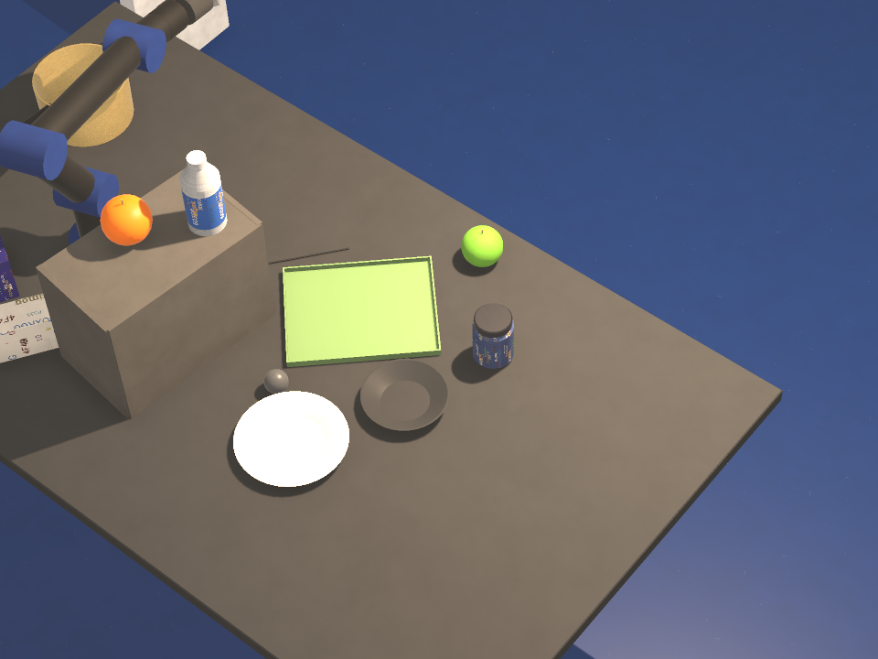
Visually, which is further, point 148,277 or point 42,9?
point 42,9

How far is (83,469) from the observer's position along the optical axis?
3.069 meters

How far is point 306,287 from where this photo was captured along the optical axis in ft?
10.772

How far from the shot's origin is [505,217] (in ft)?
14.793

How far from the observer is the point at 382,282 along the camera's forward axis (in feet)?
10.783

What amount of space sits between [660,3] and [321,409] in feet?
7.199

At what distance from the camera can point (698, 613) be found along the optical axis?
3853mm

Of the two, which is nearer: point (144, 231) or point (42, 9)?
point (144, 231)

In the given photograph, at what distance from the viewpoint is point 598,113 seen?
470.8 cm

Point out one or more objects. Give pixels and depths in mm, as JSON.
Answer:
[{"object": "tray", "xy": [360, 311], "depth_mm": 3249}, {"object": "ball", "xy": [276, 381], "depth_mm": 3123}]

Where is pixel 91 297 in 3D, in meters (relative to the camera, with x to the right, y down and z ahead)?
(-0.535, -0.050, 2.991)

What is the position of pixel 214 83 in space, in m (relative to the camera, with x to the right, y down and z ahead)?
(-0.414, -0.453, 3.594)

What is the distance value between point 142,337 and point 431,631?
2.099 feet

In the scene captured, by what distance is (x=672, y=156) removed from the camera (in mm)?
4615

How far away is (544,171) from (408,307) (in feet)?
4.645

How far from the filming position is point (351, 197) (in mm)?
3412

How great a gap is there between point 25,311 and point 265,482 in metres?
0.509

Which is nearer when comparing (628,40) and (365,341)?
(365,341)
